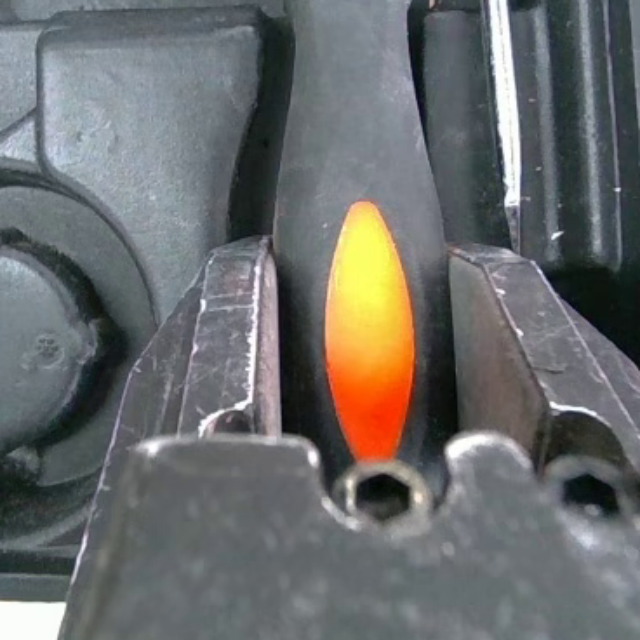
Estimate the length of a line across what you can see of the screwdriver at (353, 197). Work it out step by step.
Actual size ~ 2.1 cm
Opposite edges: (275, 202), (434, 193)
Size in pixels = sqrt((434 - 275)**2 + (202 - 193)**2) = 159 px
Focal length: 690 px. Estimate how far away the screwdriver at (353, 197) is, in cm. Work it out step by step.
Distance = focal length * actual size / size in pixels = 690 * 2.1 / 159 = 9.1 cm
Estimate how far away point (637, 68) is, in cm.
10.4
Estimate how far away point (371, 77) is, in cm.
9.2
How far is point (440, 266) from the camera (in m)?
0.09
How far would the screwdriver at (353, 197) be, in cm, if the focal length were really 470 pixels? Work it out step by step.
Distance = focal length * actual size / size in pixels = 470 * 2.1 / 159 = 6.2 cm
